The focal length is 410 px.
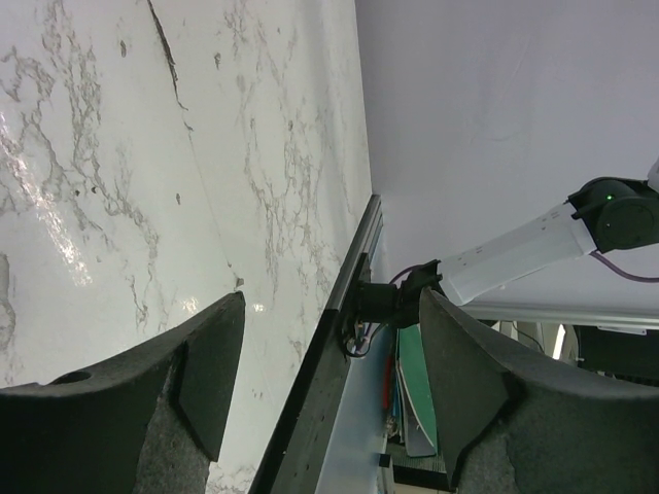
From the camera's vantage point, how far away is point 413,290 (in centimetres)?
58.7

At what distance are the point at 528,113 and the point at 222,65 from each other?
62.2 centimetres

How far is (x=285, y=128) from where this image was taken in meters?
0.38

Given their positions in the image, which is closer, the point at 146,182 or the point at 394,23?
the point at 146,182

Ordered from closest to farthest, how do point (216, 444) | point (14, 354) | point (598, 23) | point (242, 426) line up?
point (216, 444) → point (14, 354) → point (242, 426) → point (598, 23)

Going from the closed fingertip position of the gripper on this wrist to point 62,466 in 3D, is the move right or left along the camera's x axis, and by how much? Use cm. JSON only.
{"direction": "left", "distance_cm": 3.7}

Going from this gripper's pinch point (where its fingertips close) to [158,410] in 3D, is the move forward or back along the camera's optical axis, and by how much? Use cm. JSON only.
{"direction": "back", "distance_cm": 7.1}

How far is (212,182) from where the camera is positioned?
26.4cm

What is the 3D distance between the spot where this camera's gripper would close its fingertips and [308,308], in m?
0.30

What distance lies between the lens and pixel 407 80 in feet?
2.41

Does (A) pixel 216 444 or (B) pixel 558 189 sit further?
(B) pixel 558 189

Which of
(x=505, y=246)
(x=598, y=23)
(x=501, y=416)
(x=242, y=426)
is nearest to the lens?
(x=501, y=416)

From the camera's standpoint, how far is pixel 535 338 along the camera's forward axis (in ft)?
3.61

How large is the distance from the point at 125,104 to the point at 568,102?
731 mm

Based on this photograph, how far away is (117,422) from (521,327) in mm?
1186

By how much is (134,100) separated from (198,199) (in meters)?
0.07

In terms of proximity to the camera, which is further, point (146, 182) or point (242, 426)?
point (242, 426)

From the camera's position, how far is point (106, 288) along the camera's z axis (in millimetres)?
183

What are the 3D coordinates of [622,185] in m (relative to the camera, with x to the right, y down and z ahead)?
(0.344, -0.075, 0.478)

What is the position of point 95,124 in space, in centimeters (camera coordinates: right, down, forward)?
(-10.6, -5.5, 17.6)

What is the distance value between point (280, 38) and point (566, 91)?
1.811 feet

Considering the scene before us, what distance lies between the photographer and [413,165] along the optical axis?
2.687 ft

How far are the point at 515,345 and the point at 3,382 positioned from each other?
0.551 feet

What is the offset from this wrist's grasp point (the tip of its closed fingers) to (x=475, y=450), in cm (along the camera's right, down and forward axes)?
(3.3, 2.7, -6.0)

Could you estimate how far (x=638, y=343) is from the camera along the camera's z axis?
0.97 metres

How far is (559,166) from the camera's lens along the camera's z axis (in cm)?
74.9

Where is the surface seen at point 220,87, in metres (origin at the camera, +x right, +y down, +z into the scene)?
(-0.077, -0.108, 0.270)
